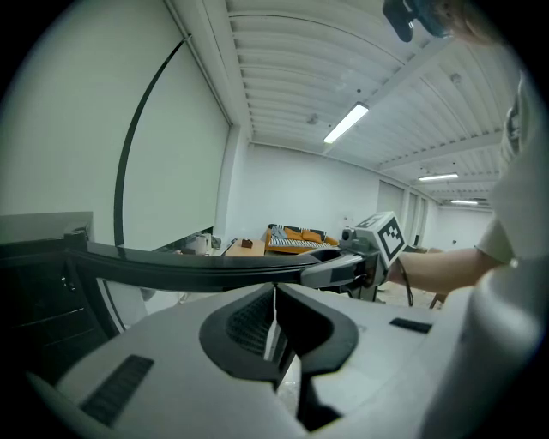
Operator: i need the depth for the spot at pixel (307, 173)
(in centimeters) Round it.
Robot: Around 343 cm.
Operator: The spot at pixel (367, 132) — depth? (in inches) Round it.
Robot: Around 81 in.
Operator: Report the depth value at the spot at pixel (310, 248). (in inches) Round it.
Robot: Around 117 in.
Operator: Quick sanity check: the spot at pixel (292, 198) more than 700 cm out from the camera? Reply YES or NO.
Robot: NO.
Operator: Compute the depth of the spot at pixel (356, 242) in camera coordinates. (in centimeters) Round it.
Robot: Around 19 cm.
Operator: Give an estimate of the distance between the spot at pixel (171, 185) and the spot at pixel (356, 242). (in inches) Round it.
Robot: Around 59 in.
